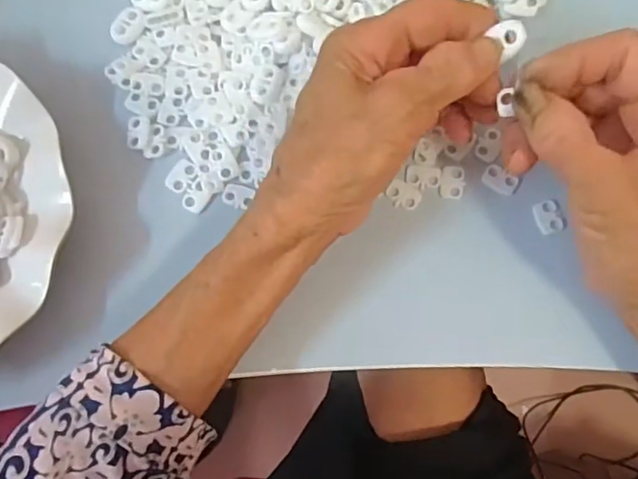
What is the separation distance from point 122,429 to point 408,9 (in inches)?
8.37

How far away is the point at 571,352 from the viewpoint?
291 mm

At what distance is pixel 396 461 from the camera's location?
0.438 metres

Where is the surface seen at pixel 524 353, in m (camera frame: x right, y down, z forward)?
(0.107, 0.059, 0.295)

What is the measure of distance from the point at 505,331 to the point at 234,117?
182 millimetres

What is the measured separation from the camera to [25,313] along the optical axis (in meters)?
0.278

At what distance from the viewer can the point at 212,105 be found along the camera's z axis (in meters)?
0.319

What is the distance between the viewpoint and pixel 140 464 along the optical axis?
0.244m

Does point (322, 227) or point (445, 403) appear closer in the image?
point (322, 227)

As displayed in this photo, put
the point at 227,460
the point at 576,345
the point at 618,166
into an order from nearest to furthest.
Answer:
the point at 618,166 → the point at 576,345 → the point at 227,460

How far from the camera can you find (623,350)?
0.925 feet

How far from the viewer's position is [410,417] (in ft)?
1.393

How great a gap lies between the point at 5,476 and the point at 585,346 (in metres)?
0.273

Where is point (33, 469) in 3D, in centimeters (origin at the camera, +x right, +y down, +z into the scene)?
(-11.7, 9.5, 23.6)

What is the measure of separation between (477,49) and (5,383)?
27.4cm

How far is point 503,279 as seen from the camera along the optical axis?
30.2cm

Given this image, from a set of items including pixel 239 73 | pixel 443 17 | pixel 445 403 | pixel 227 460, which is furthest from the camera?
pixel 227 460

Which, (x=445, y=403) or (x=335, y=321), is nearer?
(x=335, y=321)

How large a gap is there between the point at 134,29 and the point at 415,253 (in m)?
0.196

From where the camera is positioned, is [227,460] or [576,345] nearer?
[576,345]

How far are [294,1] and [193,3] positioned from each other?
0.057 meters

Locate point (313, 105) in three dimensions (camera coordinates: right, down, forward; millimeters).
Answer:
(-2, -54, 248)

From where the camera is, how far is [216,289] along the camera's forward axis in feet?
0.812
